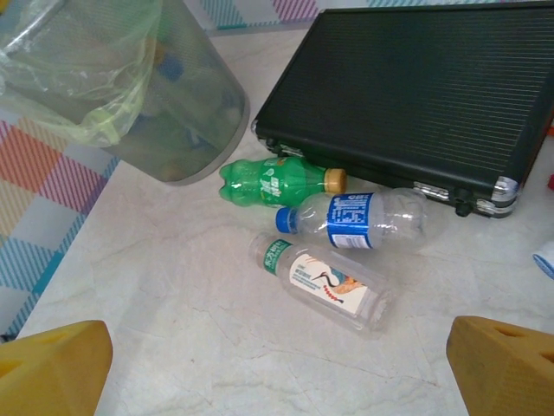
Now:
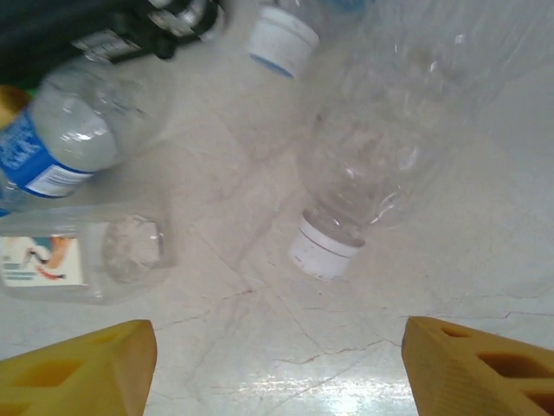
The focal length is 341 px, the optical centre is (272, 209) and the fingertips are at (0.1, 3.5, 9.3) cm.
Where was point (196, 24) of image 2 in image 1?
[498, 213]
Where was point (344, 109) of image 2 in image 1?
out of view
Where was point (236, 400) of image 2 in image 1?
out of view
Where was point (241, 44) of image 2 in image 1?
[512, 233]
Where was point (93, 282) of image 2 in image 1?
[361, 317]
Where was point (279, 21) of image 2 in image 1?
out of view
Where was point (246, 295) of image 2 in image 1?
[429, 385]
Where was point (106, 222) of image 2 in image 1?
[384, 287]
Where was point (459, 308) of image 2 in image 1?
out of view
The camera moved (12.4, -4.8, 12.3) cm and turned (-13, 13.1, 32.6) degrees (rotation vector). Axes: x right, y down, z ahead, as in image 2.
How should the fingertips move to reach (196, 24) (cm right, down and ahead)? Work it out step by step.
Match in image 1: (498, 213)
Lens distortion: small
Without the rotation = (498, 213) rotated by (13, -13.1, -32.6) degrees = (361, 45)
Shift in x = 361 - 196 = 165 px
Pixels from centre = 361 - 272 = 89 px
Depth = (focal length · move right - pixels from centre · move ahead) / shift = (341 · 12.4 - 89 · 12.3) / 165 = (4228.4 - 1094.7) / 165 = 3133.7 / 165 = 19.0 cm
Right of the camera = (x - centre x) · depth / focal length = (196 - 272) · 19.0 / 341 = -4.2 cm
Down from the camera = (y - centre y) · depth / focal length = (24 - 209) · 19.0 / 341 = -10.3 cm
Offset = (right, down, depth) - fingertips = (-4.2, -10.3, 19.0) - (0.1, 3.5, 9.3) = (-4.3, -13.8, 9.7) cm
Would closing now pinch that exact spot? no
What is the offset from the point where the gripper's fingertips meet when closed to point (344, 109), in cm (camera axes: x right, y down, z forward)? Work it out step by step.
Match in image 1: out of view, so can't triangulate
Depth by eye ≈ 16.7 cm
Right of the camera = (x - centre x) · depth / focal length = (344 - 272) · 16.7 / 341 = 3.5 cm
Down from the camera = (y - centre y) · depth / focal length = (109 - 209) · 16.7 / 341 = -4.9 cm
Offset = (right, down, depth) - fingertips = (3.5, -4.9, 16.7) - (0.1, 3.5, 9.3) = (3.4, -8.4, 7.4) cm
Would closing now pinch that exact spot? no
